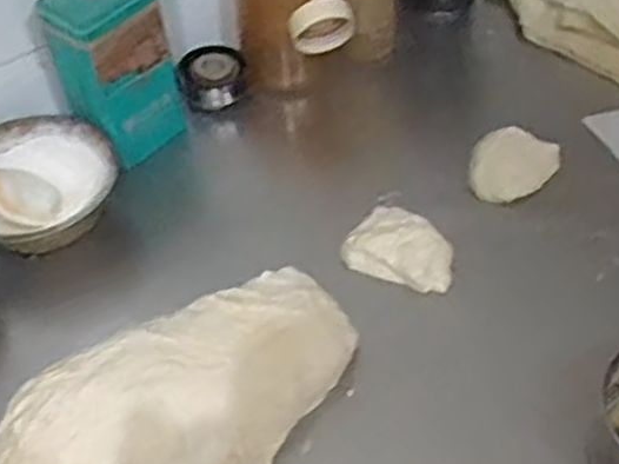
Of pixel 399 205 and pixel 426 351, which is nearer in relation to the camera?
pixel 426 351

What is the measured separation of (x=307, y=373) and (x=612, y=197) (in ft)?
1.15

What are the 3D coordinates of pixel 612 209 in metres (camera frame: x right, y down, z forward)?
(0.287, -0.021, 0.794)

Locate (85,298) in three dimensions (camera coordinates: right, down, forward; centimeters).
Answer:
(-22.0, 6.7, 84.6)

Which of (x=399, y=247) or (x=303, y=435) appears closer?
(x=303, y=435)

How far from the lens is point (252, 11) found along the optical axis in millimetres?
899

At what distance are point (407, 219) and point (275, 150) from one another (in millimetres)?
250

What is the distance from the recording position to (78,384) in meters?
0.67

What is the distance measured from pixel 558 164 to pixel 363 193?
266 millimetres

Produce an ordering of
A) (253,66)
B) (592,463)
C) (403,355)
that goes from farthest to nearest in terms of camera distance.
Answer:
(253,66) > (403,355) > (592,463)

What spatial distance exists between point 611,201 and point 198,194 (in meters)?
0.43

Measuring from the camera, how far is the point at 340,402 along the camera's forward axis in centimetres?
70.0

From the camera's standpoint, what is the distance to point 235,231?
96.5 cm

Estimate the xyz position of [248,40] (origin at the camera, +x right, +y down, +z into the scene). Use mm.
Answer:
(-62, -198, 922)

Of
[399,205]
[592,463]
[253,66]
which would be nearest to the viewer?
[592,463]

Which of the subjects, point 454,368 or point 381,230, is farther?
point 381,230

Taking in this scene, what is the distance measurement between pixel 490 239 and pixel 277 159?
29.6 centimetres

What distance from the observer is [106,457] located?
628 mm

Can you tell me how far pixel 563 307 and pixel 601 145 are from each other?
19.2 centimetres

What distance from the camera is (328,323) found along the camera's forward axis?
0.71 m

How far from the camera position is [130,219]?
0.87 m

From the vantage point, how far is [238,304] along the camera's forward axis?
72.9cm

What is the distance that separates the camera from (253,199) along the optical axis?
980 millimetres
